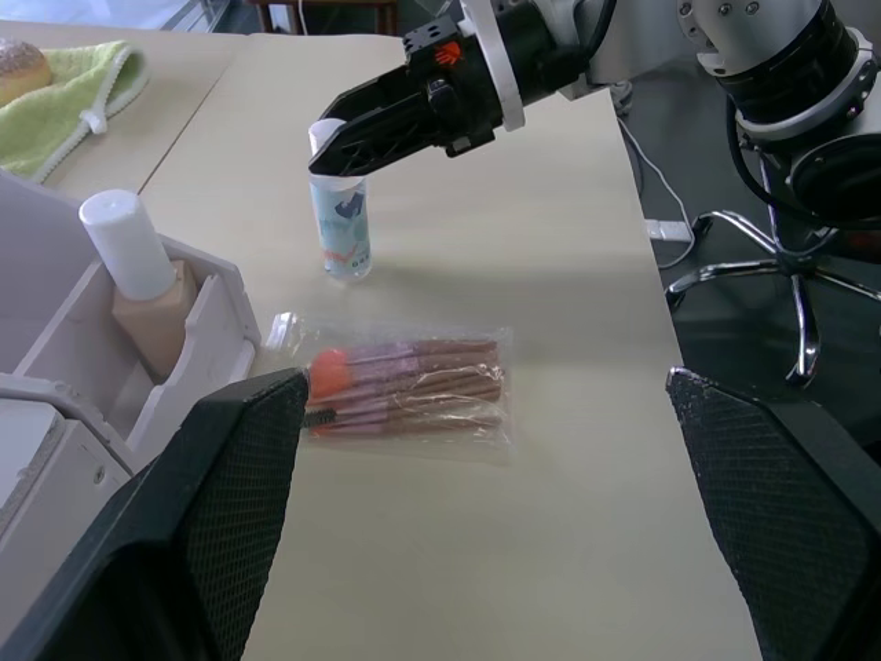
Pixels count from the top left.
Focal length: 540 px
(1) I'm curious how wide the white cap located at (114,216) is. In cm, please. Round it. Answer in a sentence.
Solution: The white cap located at (114,216) measures 2 centimeters across.
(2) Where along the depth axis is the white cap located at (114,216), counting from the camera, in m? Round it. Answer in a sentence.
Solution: In this image, the depth of the white cap located at (114,216) is roughly 0.21 meters.
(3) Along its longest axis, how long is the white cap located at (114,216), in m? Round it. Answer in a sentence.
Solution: The longest visible dimension of the white cap located at (114,216) is 0.05 meters.
